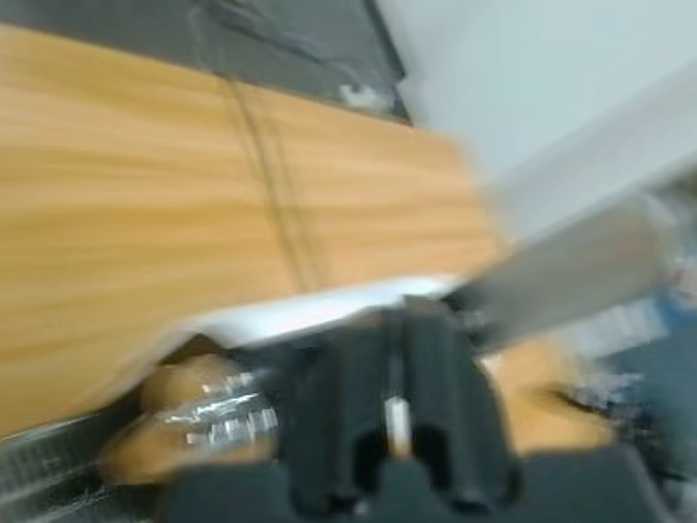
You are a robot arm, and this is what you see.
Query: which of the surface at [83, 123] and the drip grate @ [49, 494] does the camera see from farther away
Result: Farther: the surface at [83, 123]
